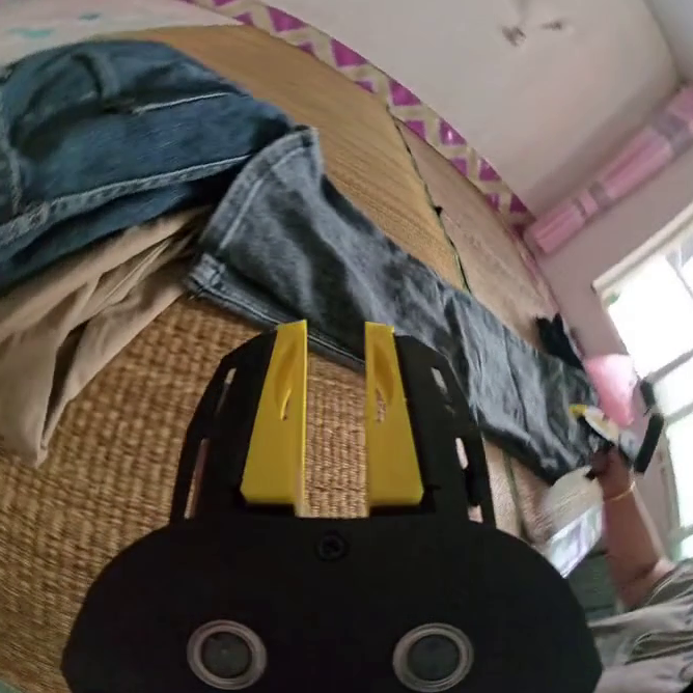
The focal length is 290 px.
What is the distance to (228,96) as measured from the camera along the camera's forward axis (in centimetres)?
21.0

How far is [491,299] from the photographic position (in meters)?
0.74

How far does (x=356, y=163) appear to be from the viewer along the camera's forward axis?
612 mm

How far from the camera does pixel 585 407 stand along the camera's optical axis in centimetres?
72.9

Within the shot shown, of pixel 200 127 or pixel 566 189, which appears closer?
pixel 200 127

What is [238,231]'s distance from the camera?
0.25 metres

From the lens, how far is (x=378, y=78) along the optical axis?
53.92 inches

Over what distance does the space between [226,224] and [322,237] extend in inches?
4.66

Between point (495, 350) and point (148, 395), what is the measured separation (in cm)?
61.3

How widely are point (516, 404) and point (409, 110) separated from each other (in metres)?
2.01

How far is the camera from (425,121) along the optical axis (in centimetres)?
163.2

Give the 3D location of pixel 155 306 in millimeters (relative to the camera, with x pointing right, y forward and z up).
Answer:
(-151, 199, 29)

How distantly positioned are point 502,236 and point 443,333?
1.54 metres

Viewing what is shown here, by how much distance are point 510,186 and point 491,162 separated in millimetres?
332

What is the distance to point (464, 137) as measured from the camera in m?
1.73

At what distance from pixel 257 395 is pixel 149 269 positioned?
188 mm

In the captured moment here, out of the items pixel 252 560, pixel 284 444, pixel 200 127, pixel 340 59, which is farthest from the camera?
pixel 340 59

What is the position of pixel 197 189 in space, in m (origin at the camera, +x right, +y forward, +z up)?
(-0.134, 0.215, 0.138)

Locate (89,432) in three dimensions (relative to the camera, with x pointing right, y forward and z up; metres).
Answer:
(-0.169, 0.143, -0.061)

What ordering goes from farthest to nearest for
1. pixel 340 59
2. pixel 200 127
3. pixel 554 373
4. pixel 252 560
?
pixel 340 59 → pixel 554 373 → pixel 200 127 → pixel 252 560

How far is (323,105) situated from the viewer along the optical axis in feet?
2.43

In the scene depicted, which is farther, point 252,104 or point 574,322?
point 574,322

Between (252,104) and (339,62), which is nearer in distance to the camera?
(252,104)
